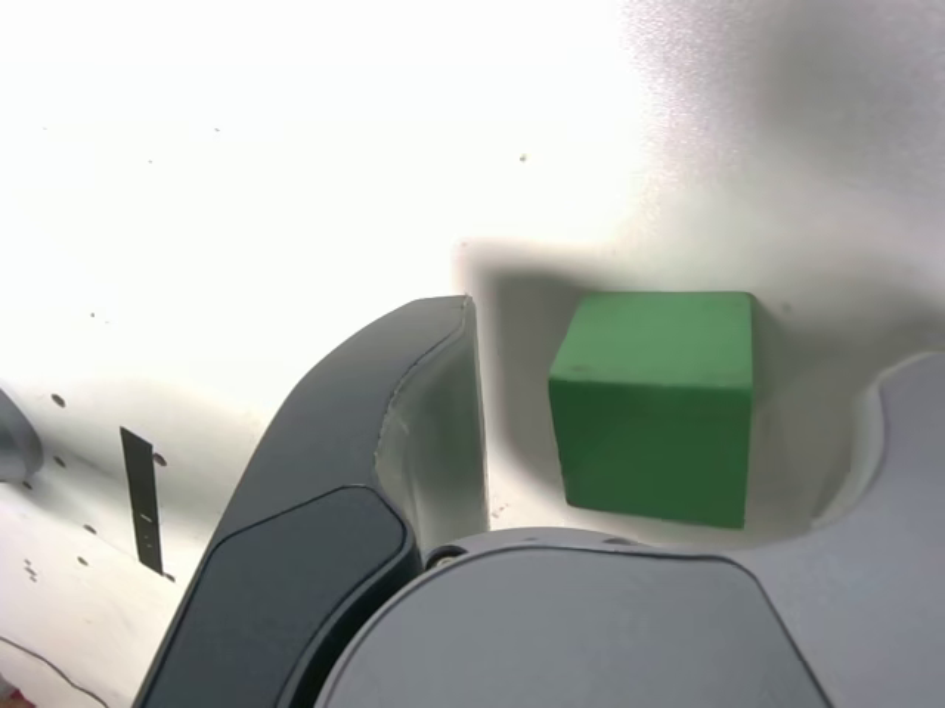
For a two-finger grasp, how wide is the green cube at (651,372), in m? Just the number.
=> 0.039
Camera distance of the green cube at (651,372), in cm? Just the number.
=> 11.9
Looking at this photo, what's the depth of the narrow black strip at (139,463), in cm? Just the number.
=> 30.7
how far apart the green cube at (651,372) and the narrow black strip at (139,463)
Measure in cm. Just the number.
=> 29.0
